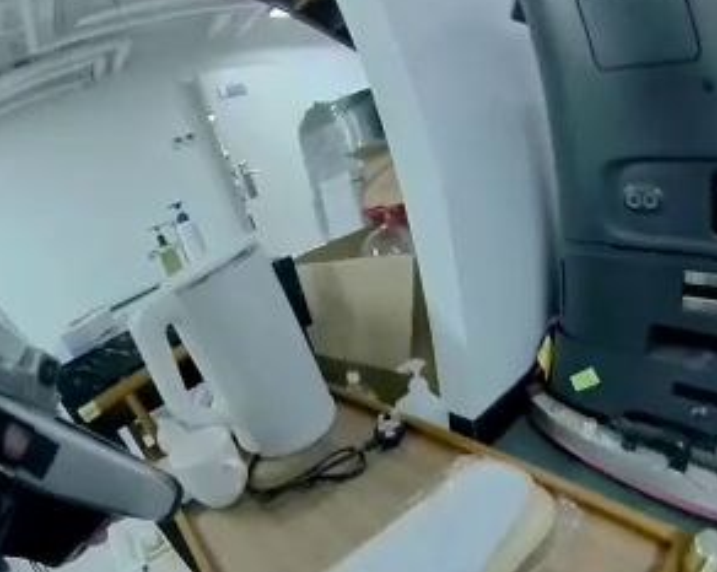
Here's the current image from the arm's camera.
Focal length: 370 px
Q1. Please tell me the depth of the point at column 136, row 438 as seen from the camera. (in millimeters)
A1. 533 mm.

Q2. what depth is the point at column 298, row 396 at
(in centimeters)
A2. 44.6 cm.

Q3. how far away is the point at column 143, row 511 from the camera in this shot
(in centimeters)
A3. 11.7 cm.

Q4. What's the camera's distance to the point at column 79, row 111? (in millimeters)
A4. 2468 mm.

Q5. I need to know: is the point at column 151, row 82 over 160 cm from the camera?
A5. Yes.

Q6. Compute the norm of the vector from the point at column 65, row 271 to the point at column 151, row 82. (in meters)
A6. 1.729 m.

